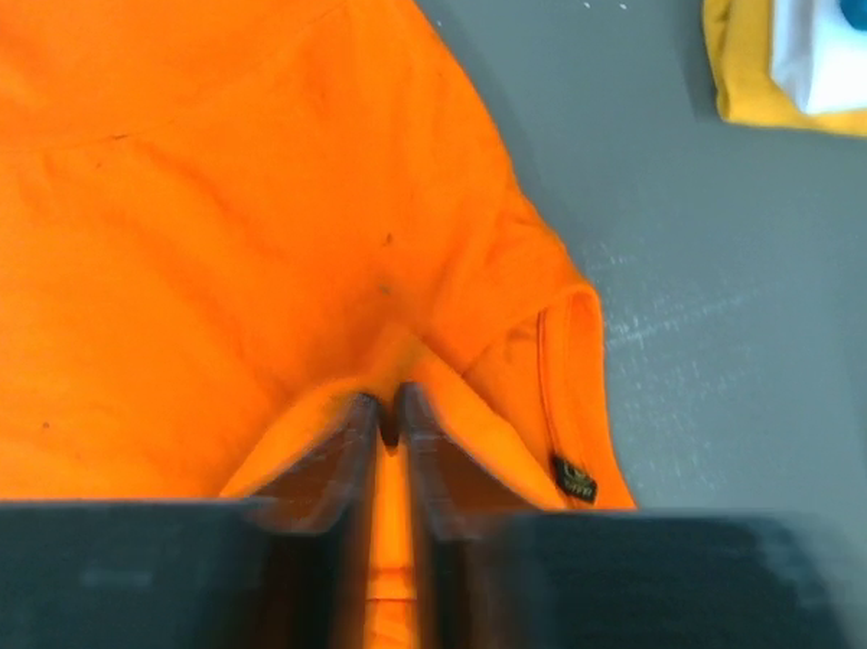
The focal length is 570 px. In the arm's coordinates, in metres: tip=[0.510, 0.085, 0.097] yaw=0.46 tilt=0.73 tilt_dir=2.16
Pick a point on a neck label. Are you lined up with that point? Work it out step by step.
Neck label: at (573, 478)
Spot straight below the gripper: (412, 348)
Error right in the image ≈ 0.063 m
Error up in the image ≈ -0.051 m
Image right, in the arm's axes = (cos(yaw), sin(yaw)) = (cos(0.46), sin(0.46)) = (0.896, 0.444)
Image up, in the arm's axes = (-sin(yaw), cos(yaw)) = (-0.444, 0.896)
Move = error right * image right + error up * image up = 0.063 * (0.896, 0.444) + (-0.051) * (-0.444, 0.896) = (0.079, -0.018) m
Goal = tip + move = (0.510, 0.085) + (0.079, -0.018) = (0.589, 0.067) m
Length of the move = sqrt(0.079^2 + (-0.018)^2) = 0.081 m
Lined up (within 0.02 m)? 0.081 >= 0.02, so no
